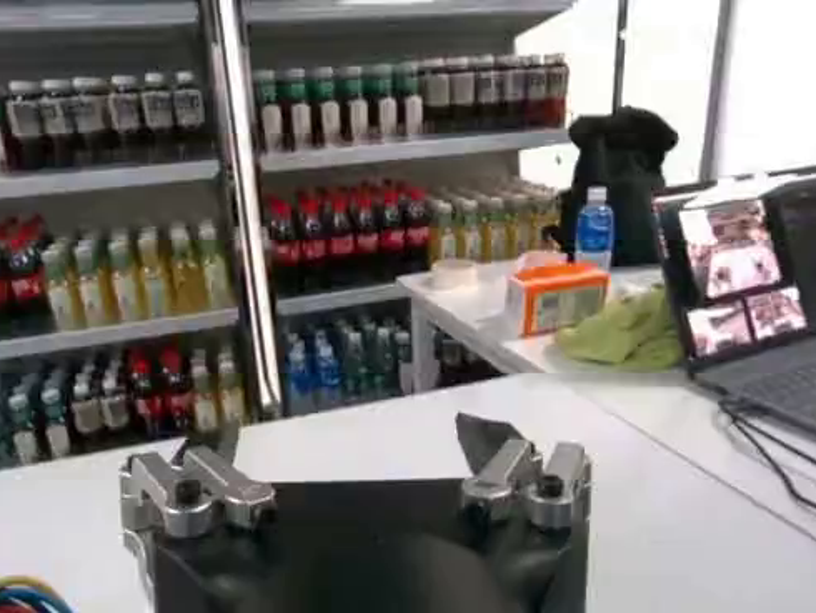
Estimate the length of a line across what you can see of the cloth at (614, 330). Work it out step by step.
Real span ≈ 9.6 cm
Edge pixels: (607, 305), (625, 369)
Span in pixels = √((625 - 607)² + (369 - 305)²) = 66 px
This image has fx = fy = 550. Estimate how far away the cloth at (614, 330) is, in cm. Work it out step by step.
Distance = focal length × real span / span in pixels = 550 × 9.6 / 66 = 80.0 cm
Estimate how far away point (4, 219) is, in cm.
145.8
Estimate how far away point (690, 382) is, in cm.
68.1
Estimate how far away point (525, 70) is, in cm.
144.6
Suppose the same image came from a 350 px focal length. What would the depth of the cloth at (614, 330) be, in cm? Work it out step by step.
Distance = focal length × real span / span in pixels = 350 × 9.6 / 66 = 50.9 cm
